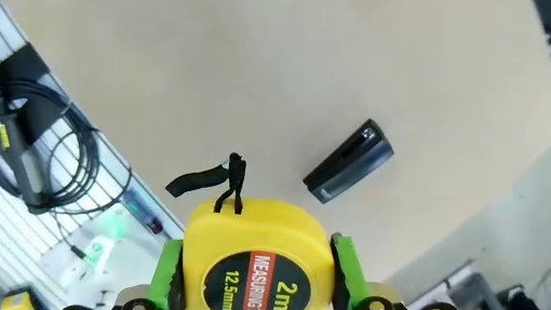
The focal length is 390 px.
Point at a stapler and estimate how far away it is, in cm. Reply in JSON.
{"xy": [349, 162], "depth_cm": 45.0}
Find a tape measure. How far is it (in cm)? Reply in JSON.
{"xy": [255, 270], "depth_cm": 12.0}
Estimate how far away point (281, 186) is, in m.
0.501
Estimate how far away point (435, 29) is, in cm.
45.2
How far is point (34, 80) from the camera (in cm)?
54.8
